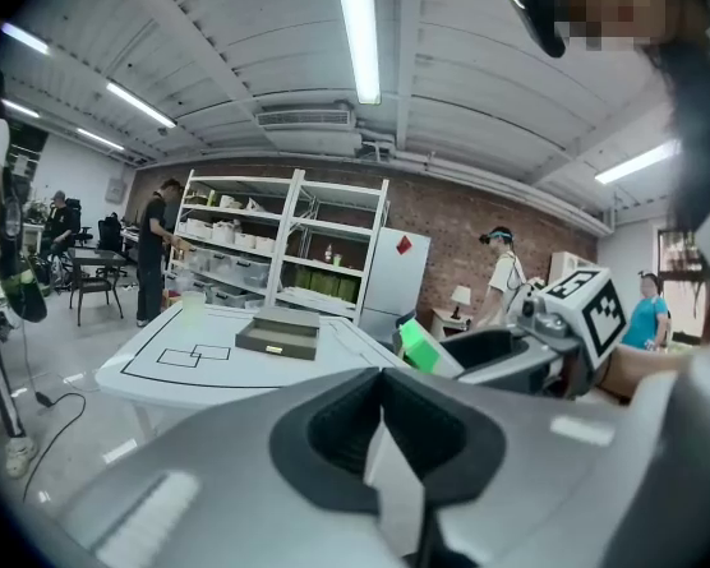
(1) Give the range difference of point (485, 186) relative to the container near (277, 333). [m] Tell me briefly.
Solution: The gap is 1.38 m.
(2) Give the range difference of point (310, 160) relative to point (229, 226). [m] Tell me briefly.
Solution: The gap is 0.36 m.
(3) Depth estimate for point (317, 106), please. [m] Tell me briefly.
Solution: Estimated at 1.83 m.
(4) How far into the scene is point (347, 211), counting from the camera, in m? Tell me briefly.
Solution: That's 2.53 m.
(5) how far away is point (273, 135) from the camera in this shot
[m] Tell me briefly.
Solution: Maybe 2.15 m.
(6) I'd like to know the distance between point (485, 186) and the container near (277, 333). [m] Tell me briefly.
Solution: Around 2.84 m.
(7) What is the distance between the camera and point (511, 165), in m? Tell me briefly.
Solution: Depth: 1.91 m.
